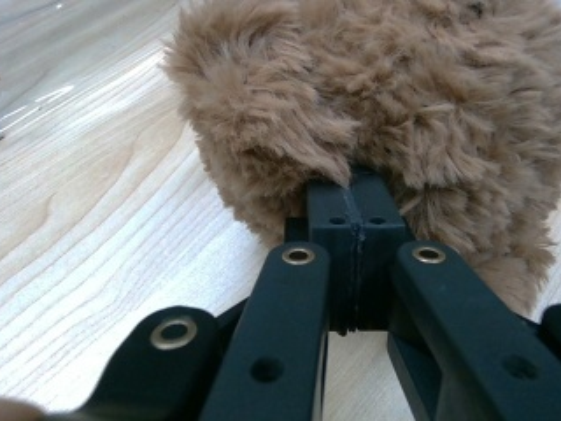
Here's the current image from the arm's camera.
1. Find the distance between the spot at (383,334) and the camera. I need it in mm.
156 millimetres
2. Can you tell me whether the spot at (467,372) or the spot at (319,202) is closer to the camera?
The spot at (467,372)
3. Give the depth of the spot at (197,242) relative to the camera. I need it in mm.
188 millimetres
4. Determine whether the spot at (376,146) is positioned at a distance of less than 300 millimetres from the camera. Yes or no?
Yes
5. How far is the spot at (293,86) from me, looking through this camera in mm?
101 millimetres
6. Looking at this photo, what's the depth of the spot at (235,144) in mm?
105 millimetres
